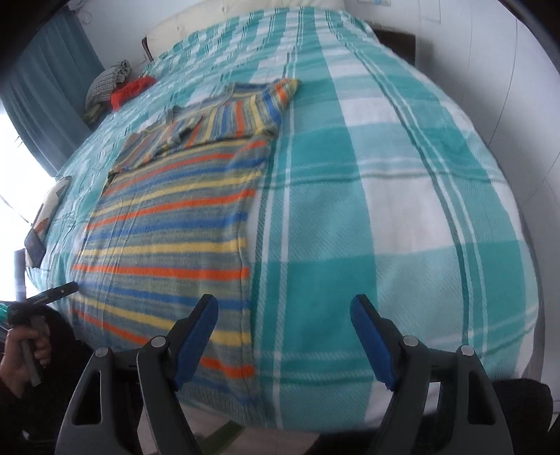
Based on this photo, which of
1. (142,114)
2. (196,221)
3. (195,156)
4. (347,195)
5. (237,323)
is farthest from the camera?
(142,114)

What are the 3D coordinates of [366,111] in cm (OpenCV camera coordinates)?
(11.2, -17.2, 23.6)

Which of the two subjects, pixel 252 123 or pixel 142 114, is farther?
pixel 142 114

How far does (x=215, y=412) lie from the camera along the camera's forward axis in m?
0.135

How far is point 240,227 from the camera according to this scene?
193mm

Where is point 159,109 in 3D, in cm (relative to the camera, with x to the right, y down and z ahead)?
(-35.2, -37.3, 45.8)

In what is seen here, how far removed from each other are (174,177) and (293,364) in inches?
10.48

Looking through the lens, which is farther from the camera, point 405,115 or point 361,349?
point 405,115

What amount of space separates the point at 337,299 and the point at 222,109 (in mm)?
364

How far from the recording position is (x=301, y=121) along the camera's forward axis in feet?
0.839

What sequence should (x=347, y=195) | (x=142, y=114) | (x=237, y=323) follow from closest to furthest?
(x=237, y=323), (x=347, y=195), (x=142, y=114)

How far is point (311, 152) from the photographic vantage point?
223mm

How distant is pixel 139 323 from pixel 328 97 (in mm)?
385

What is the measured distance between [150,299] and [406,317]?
0.753 ft

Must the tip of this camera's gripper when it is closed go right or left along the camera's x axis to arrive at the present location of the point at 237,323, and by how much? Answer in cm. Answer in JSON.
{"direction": "left", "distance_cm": 3.6}

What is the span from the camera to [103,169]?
400mm

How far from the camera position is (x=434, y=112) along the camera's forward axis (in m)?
0.211

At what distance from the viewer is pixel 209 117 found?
32.9 cm

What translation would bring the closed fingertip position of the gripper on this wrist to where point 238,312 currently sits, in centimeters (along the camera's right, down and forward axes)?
(-3.6, 2.0, 3.0)

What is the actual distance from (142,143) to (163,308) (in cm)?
39.5

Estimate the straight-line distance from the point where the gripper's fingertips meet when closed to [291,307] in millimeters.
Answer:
30

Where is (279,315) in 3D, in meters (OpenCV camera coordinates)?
(-0.002, 0.056, 0.154)

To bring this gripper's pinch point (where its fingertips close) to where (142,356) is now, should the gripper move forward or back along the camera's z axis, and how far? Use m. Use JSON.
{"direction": "back", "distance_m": 0.071}

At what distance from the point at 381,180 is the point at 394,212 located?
0.038 m

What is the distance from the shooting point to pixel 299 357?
13.9 cm

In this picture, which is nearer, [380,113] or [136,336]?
[136,336]

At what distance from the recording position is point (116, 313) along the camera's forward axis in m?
0.187
